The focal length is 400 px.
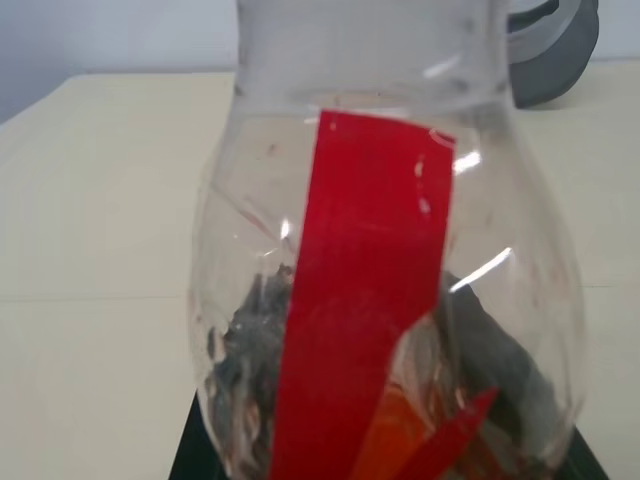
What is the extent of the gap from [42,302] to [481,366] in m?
0.241

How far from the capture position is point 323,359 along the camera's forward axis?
0.235ft

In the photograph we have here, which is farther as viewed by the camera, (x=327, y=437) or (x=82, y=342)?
(x=82, y=342)

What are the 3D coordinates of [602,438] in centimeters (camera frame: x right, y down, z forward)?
(11.9, 8.3, 16.4)

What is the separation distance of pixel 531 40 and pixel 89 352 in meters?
0.391

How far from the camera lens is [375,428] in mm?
61

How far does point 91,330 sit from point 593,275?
0.288 meters

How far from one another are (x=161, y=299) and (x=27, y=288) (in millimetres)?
89

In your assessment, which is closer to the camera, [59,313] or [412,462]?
[412,462]

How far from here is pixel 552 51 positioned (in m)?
0.333

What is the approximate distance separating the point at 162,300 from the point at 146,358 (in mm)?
40

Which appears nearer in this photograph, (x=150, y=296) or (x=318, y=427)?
(x=318, y=427)

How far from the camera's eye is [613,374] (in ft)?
0.605

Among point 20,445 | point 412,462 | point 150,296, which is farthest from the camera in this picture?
point 150,296

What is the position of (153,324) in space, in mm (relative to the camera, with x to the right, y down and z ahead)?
(-90, 45, 213)

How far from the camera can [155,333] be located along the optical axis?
0.683ft

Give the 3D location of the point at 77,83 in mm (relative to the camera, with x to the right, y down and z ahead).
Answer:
(-337, -221, 541)

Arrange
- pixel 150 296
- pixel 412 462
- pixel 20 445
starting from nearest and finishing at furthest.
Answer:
pixel 412 462 → pixel 20 445 → pixel 150 296

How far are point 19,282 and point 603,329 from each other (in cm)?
33.9

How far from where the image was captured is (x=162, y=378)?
0.187m

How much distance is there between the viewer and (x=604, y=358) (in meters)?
0.188

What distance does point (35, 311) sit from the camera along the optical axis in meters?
0.223

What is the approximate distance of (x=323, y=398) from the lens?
2.50 inches
